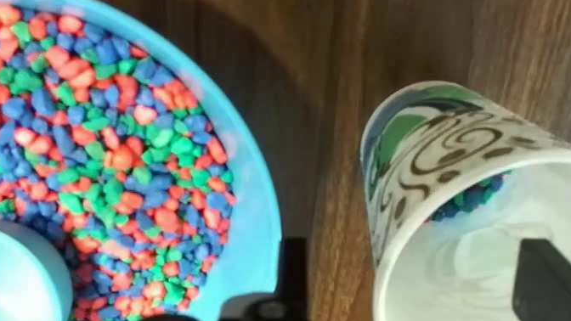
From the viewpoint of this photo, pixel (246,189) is 23.4 cm away.
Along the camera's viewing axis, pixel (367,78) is 26.5 cm out.
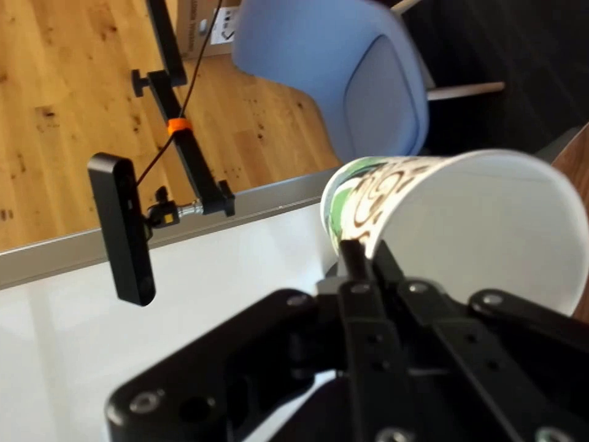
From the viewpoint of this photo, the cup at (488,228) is 20.0 cm away.
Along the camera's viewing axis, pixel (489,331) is 10.5 cm out.
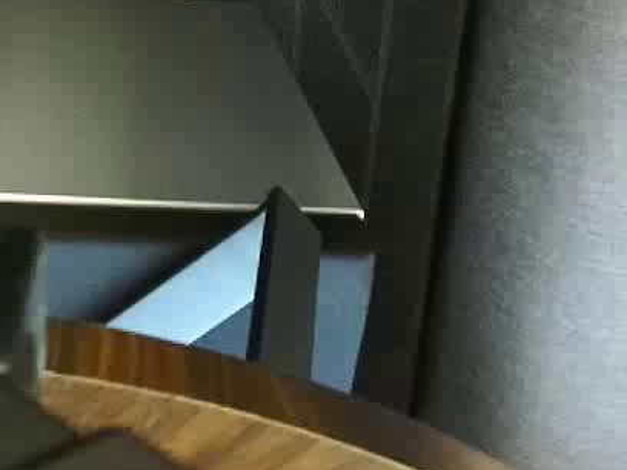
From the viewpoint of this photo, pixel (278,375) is 30.3 cm away.
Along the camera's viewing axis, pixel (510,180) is 120.0 cm out.
